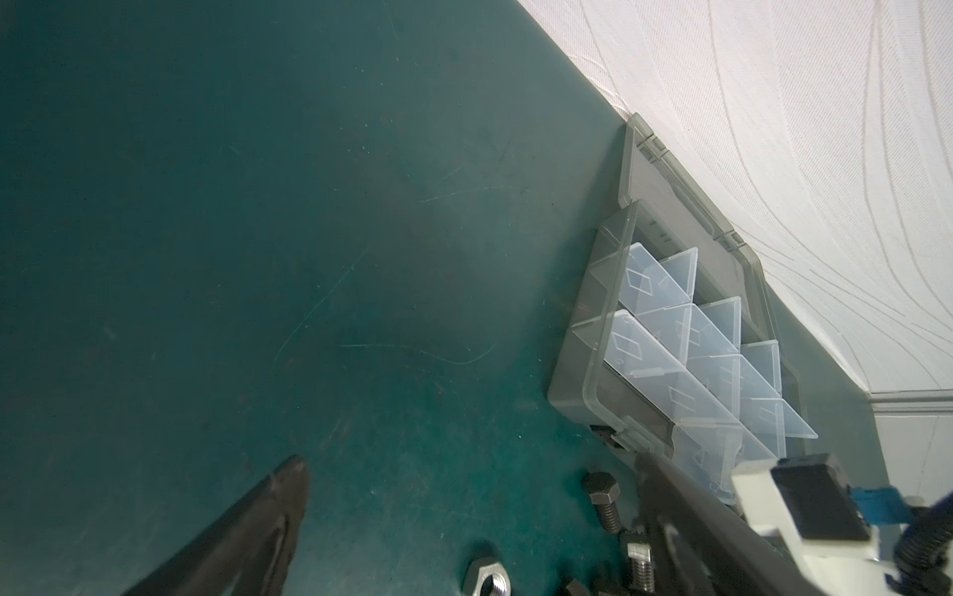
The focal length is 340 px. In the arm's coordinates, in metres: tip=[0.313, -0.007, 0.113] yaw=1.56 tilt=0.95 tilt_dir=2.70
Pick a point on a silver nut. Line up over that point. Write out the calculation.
Silver nut: at (484, 569)
Spot straight below the gripper: (367, 455)
Error right in the image ≈ 0.067 m
Error up in the image ≈ -0.056 m
Image right, in the arm's axes = (cos(yaw), sin(yaw)) = (cos(1.56), sin(1.56)) = (0.011, 1.000)
Image up, in the arm's axes = (-sin(yaw), cos(yaw)) = (-1.000, 0.011)
Move = error right × image right + error up × image up = 0.067 × (0.011, 1.000) + (-0.056) × (-1.000, 0.011) = (0.057, 0.066) m
New position = tip + move = (0.313, -0.007) + (0.057, 0.066) = (0.370, 0.059) m
Distance to move = √(0.057² + 0.066²) = 0.087 m
Already lined up (within 0.02 m)? 0.087 ≥ 0.02, so no
